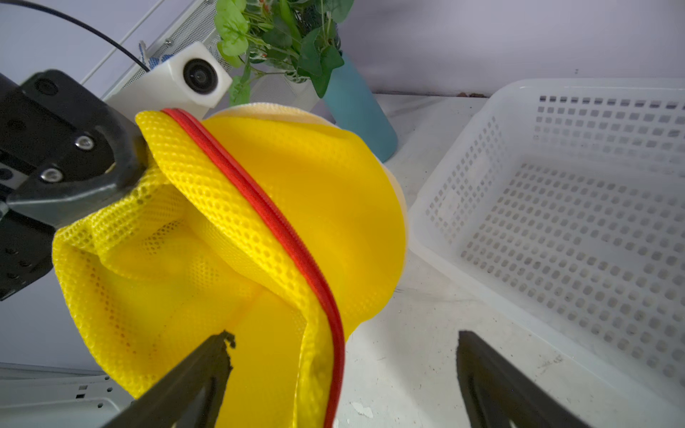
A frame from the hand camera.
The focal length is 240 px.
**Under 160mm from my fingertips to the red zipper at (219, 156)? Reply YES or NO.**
YES.

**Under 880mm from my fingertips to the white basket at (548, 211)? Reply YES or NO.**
YES.

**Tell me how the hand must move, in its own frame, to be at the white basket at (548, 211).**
Right 280mm, then down 59mm, then forward 226mm.

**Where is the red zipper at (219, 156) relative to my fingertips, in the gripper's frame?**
Left 44mm, then up 65mm, then forward 24mm.

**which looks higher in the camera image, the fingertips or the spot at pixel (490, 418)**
The fingertips.

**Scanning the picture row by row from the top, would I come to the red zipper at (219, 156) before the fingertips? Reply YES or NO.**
YES.

